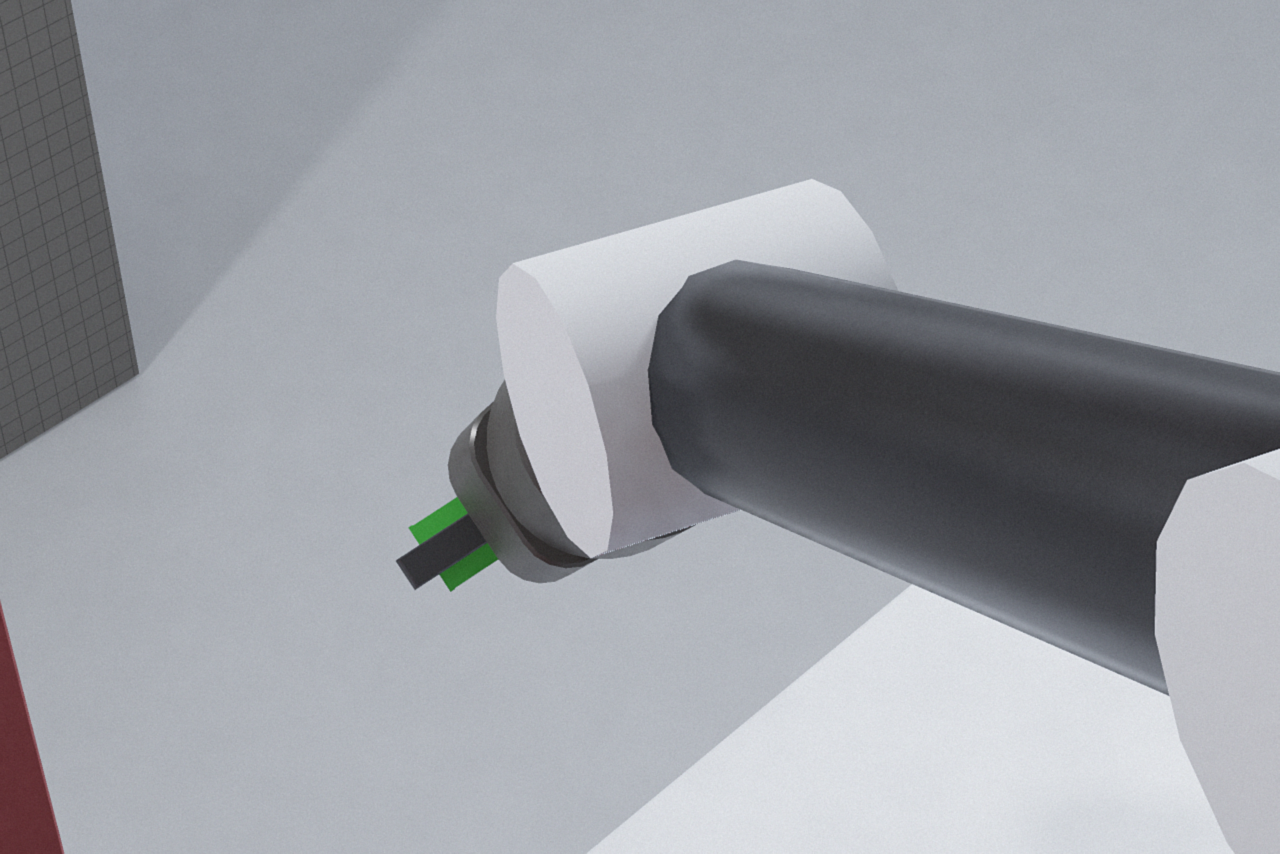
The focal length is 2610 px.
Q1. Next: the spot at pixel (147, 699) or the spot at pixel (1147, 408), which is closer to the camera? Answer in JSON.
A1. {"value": "spot at pixel (1147, 408)"}

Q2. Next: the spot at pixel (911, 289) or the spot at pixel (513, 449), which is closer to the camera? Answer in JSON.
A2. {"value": "spot at pixel (513, 449)"}

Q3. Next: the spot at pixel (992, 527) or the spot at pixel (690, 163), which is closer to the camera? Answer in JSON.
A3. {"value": "spot at pixel (992, 527)"}

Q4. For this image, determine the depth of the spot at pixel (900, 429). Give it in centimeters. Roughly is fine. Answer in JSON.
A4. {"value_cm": 46}

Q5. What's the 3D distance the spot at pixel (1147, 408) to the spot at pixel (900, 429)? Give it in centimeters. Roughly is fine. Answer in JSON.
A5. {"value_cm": 7}

